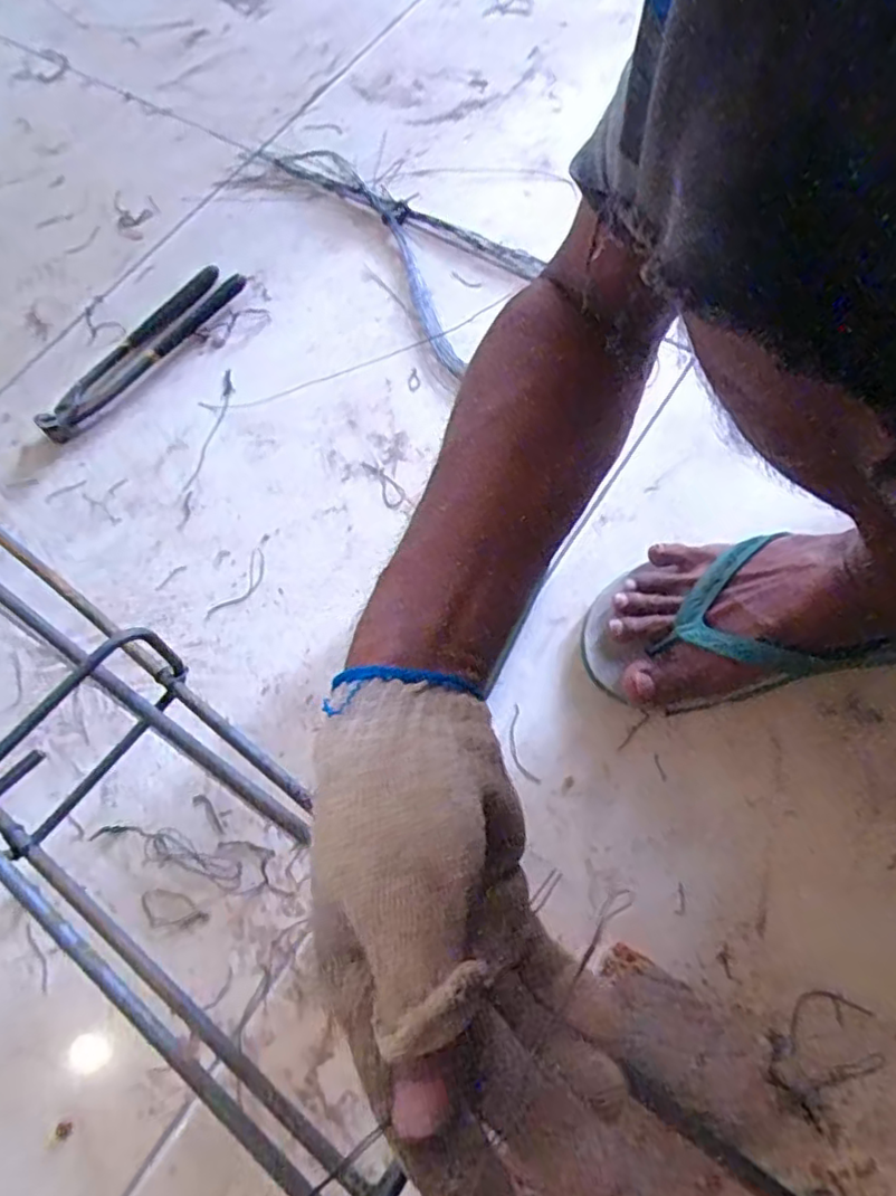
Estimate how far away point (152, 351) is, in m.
0.595
